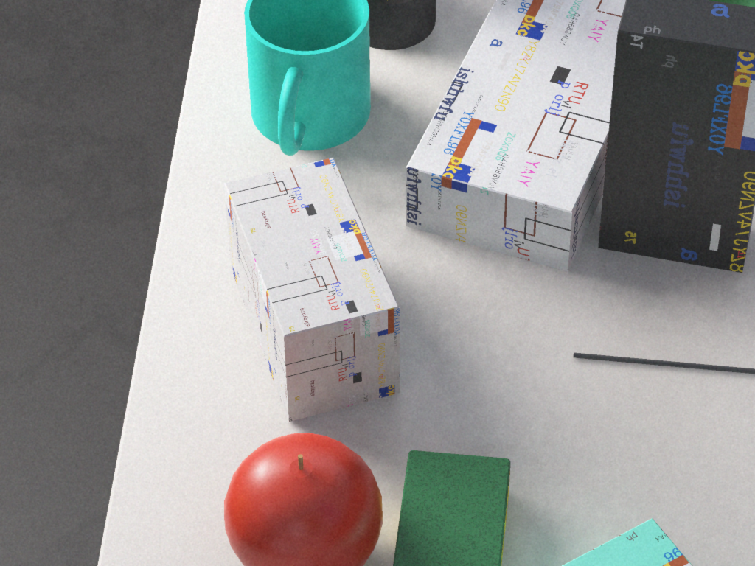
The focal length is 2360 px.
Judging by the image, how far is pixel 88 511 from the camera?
2111 millimetres

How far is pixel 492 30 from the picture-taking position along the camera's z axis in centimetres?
147.2

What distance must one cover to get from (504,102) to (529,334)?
5.90 inches

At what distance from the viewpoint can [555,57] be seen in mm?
1455

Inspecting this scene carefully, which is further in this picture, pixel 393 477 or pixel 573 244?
pixel 573 244

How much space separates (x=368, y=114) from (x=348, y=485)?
348 millimetres

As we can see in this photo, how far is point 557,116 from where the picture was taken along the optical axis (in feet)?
4.66

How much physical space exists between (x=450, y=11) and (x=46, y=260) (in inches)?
33.58

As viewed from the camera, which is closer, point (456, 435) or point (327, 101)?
point (456, 435)

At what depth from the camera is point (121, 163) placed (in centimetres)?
239.9

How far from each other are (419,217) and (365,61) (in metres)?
0.11

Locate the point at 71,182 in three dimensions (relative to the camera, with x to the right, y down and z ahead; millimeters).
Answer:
(-309, -102, 2382)

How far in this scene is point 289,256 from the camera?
1316 mm

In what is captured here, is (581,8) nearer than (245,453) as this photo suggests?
No

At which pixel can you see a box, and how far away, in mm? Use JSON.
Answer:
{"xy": [522, 133], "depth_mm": 1412}

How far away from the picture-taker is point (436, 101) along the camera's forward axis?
1505 mm

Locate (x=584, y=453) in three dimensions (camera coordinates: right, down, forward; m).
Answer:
(0.115, 0.095, 1.318)

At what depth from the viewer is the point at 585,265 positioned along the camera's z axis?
4.629 ft
